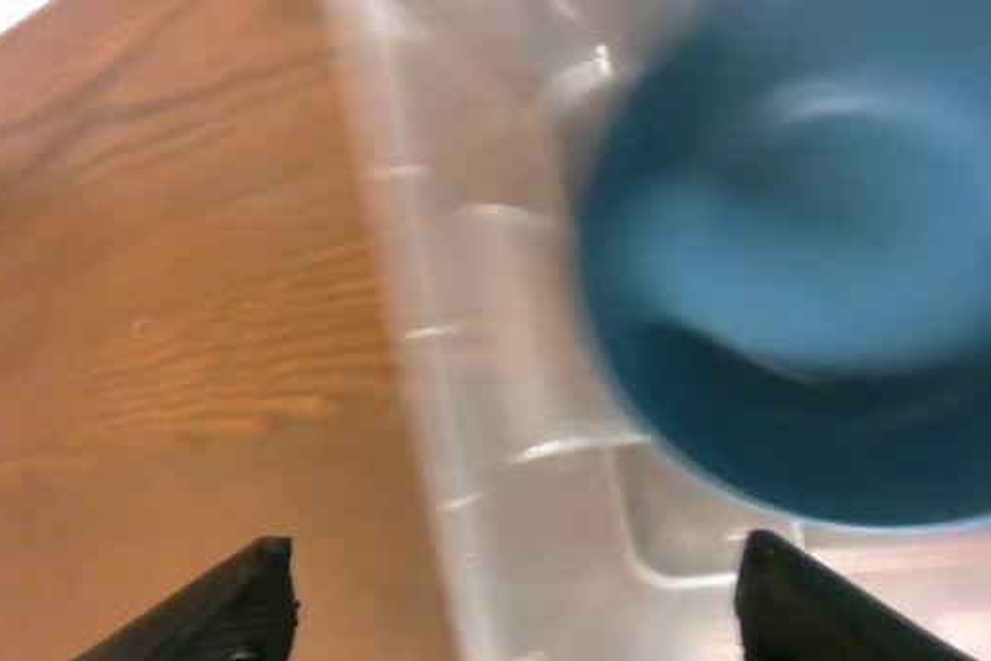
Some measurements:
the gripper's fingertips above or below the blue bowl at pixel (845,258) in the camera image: below
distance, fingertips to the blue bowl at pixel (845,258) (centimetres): 19.4
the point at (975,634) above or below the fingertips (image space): below
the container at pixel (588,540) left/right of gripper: right
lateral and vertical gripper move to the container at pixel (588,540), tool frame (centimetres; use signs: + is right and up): (4.2, -14.4)
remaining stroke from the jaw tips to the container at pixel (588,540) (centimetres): 15.9
